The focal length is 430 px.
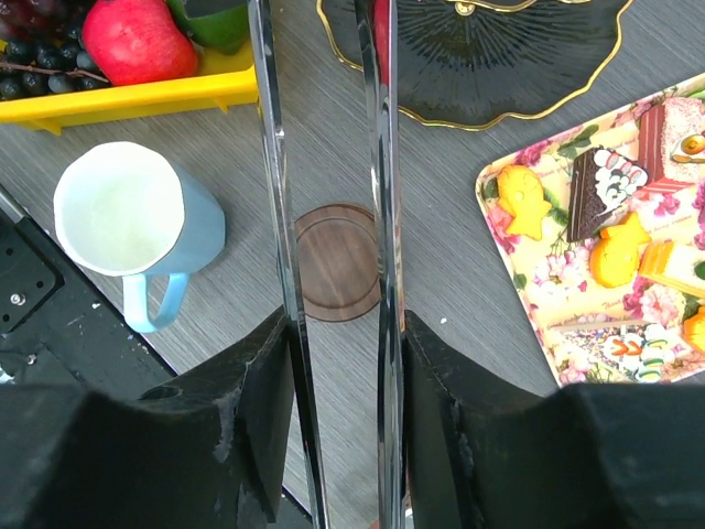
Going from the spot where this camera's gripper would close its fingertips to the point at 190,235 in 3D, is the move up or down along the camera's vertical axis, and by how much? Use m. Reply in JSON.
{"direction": "up", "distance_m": 0.036}

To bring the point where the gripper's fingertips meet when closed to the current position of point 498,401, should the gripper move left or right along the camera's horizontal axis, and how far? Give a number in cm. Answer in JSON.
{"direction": "right", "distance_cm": 2.6}

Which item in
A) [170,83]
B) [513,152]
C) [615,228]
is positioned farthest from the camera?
[513,152]

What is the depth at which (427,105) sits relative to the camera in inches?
13.19

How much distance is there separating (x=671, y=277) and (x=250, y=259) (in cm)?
32.4

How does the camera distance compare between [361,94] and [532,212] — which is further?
[361,94]

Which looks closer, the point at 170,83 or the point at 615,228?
the point at 170,83

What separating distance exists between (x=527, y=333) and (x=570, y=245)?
80mm

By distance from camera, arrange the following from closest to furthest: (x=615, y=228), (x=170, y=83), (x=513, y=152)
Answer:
(x=170, y=83)
(x=615, y=228)
(x=513, y=152)

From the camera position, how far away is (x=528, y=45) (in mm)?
353

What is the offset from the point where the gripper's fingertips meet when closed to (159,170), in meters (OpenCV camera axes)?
(-0.117, -0.075, 0.114)

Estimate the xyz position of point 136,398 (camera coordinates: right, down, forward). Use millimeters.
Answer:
(-183, 113, 359)

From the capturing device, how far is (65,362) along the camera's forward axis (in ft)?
1.196

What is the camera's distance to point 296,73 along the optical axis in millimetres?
373

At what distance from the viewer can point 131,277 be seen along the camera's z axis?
0.264 m

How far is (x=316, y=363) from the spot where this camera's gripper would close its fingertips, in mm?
219

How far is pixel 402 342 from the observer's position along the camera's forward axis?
0.371 ft

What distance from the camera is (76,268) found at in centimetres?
37.2

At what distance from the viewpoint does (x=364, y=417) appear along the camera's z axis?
35.3 cm

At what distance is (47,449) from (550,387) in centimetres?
37.5

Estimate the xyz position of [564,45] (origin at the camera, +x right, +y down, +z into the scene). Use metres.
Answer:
(0.168, -0.175, 0.341)

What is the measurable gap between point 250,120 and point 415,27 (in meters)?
0.161

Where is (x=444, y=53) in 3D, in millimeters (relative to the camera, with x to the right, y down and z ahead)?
(76, -176, 359)

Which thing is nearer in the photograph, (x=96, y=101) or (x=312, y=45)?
(x=96, y=101)

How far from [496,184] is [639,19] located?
189 mm

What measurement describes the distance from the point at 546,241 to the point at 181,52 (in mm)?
322

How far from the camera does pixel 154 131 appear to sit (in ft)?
1.232
